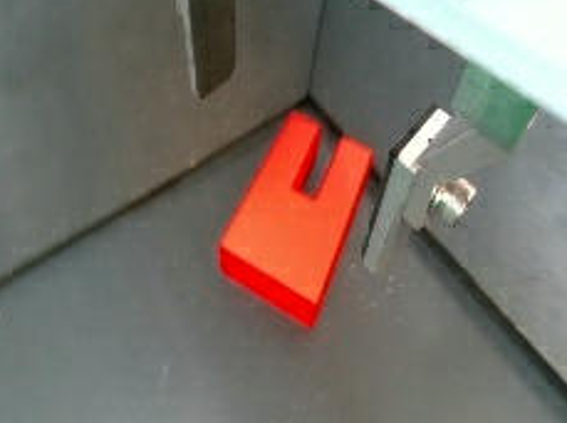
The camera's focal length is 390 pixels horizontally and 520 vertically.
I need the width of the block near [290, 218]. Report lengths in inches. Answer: 2.5
